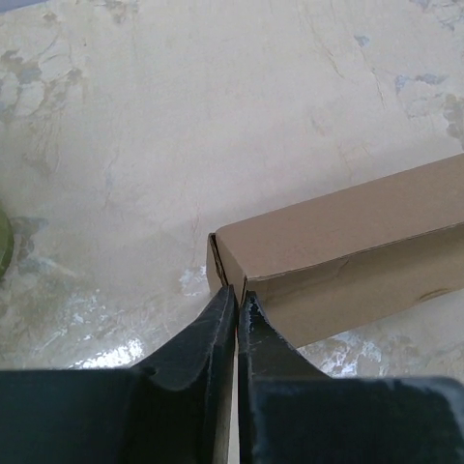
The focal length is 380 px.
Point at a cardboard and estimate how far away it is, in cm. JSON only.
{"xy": [420, 226], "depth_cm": 16.4}
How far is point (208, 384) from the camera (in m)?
0.074
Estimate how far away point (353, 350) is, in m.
0.342
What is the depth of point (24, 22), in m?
0.402
